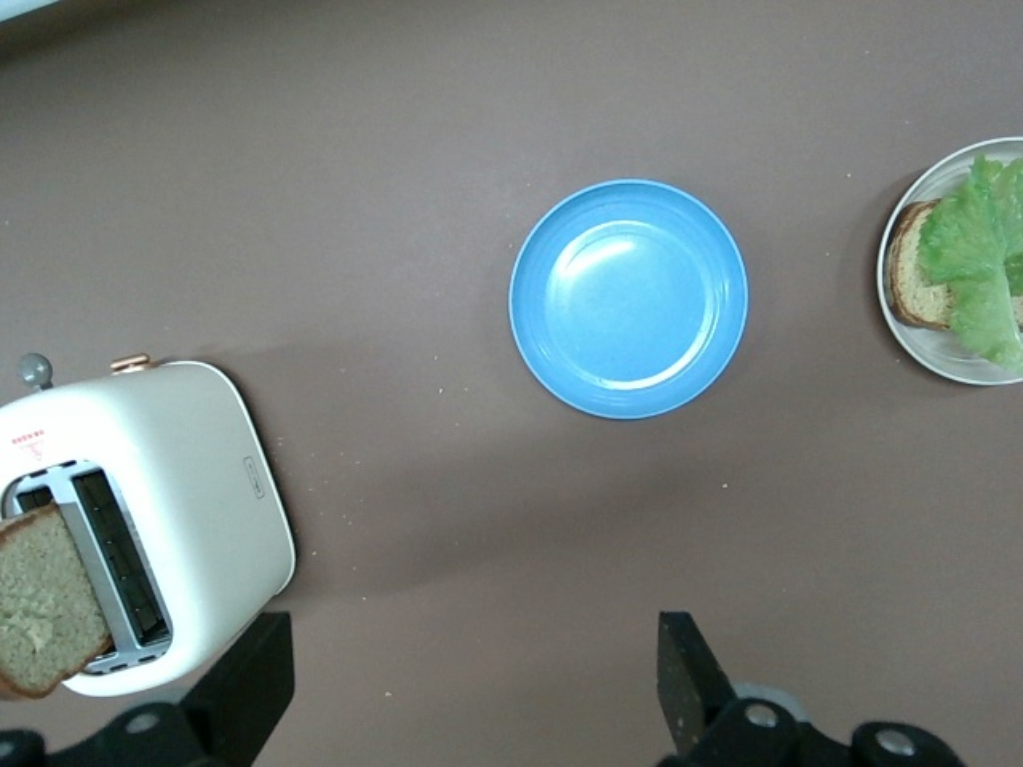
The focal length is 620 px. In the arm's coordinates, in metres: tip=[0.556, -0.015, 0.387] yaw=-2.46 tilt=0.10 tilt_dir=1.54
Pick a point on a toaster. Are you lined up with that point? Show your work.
Toaster: pixel (147, 456)
Going straight down, the gripper lands at: (533, 388)
Offset right in the picture ≈ -0.258 m
Offset up in the picture ≈ -0.019 m
Picture right, in the arm's axes = (cos(yaw), sin(yaw)) = (cos(-2.46), sin(-2.46)) = (-0.777, -0.630)
Picture up, in the arm's axes = (-sin(yaw), cos(yaw)) = (0.630, -0.777)
Move = offset right · picture right + offset up · picture up = -0.258 · (-0.777, -0.630) + (-0.019) · (0.630, -0.777) = (0.188, 0.177) m
Target = tip + move = (0.556, -0.015) + (0.188, 0.177) = (0.744, 0.162) m
Length of the move = √(0.188² + 0.177²) = 0.258 m
Lined up (within 0.02 m)? 0.258 ≥ 0.02, so no
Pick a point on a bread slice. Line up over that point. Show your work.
Bread slice: pixel (55, 630)
Going straight down, the gripper lands at: (533, 388)
Offset right in the picture ≈ -0.303 m
Offset up in the picture ≈ -0.123 m
Picture right, in the arm's axes = (cos(yaw), sin(yaw)) = (cos(-2.46), sin(-2.46)) = (-0.777, -0.630)
Picture up, in the arm's axes = (-sin(yaw), cos(yaw)) = (0.630, -0.777)
Move = offset right · picture right + offset up · picture up = -0.303 · (-0.777, -0.630) + (-0.123) · (0.630, -0.777) = (0.158, 0.286) m
Target = tip + move = (0.556, -0.015) + (0.158, 0.286) = (0.714, 0.271) m
Length of the move = √(0.158² + 0.286²) = 0.327 m
Already lined up (within 0.02 m)? 0.327 ≥ 0.02, so no
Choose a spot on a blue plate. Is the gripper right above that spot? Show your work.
Blue plate: pixel (630, 294)
Going straight down, the gripper lands at: (533, 388)
Offset right in the picture ≈ 0.085 m
Offset up in the picture ≈ 0.081 m
Picture right, in the arm's axes = (cos(yaw), sin(yaw)) = (cos(-2.46), sin(-2.46)) = (-0.777, -0.630)
Picture up, in the arm's axes = (-sin(yaw), cos(yaw)) = (0.630, -0.777)
Move = offset right · picture right + offset up · picture up = 0.085 · (-0.777, -0.630) + 0.081 · (0.630, -0.777) = (-0.015, -0.116) m
Target = tip + move = (0.556, -0.015) + (-0.015, -0.116) = (0.541, -0.131) m
Length of the move = √((-0.015)² + (-0.116)²) = 0.117 m
Lined up (within 0.02 m)? 0.117 ≥ 0.02, so no
